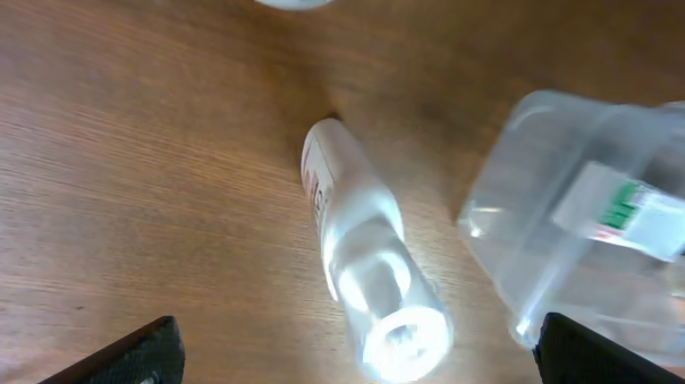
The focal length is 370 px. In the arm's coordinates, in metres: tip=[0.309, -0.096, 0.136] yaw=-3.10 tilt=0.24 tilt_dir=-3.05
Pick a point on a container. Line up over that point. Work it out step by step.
Container: at (676, 160)
Going straight down, the gripper lands at: (330, 239)
Gap right in the image ≈ 0.295 m
Gap up in the image ≈ -0.019 m (as if seen from straight overhead; perspective puts the point's pixel above the landing spot)
Image right, in the arm's axes = (cos(yaw), sin(yaw)) = (cos(-3.10), sin(-3.10)) = (-0.999, -0.042)
Image up, in the arm's axes = (-sin(yaw), cos(yaw)) = (0.042, -0.999)
Move = gap right × image right + gap up × image up = 0.295 × (-0.999, -0.042) + (-0.019) × (0.042, -0.999) = (-0.296, 0.007) m
Target = tip + move = (0.309, -0.096) + (-0.296, 0.007) = (0.013, -0.089) m
Length of the move = √((-0.296)² + 0.007²) = 0.296 m
Lined up before the move (within 0.02 m)? 0.296 ≥ 0.02, so no
